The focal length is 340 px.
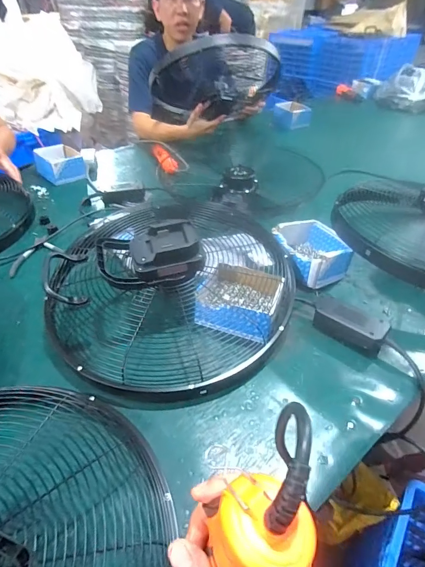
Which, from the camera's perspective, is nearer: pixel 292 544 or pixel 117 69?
pixel 292 544

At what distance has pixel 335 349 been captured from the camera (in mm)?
566

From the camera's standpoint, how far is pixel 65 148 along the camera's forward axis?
1.10 m

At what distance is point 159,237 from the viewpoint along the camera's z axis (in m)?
0.58

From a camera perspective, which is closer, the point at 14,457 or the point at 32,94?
the point at 14,457

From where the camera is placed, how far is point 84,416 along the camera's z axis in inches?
17.24

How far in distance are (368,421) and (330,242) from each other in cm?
40.7

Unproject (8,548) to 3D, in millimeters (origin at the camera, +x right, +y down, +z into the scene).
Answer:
(-181, 235, 301)

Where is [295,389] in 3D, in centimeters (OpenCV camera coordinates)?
(12.4, 15.8, 50.5)

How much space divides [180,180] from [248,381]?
0.72 meters

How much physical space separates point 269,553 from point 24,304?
0.64 metres

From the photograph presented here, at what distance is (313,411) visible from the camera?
47.9cm

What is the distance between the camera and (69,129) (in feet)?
6.79

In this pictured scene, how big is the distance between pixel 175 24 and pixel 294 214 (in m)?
0.93

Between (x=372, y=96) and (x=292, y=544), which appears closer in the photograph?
(x=292, y=544)

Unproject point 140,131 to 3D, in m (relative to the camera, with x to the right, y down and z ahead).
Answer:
(-0.292, -0.618, 1.379)

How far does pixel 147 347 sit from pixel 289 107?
1.38 m

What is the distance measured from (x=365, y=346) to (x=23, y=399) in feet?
1.65

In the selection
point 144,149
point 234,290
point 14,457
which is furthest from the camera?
point 144,149

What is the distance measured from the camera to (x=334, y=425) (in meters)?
0.46

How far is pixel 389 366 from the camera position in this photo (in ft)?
1.76

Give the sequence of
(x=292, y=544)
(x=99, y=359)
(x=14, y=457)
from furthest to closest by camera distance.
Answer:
(x=99, y=359), (x=14, y=457), (x=292, y=544)

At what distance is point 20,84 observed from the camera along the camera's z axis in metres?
1.80
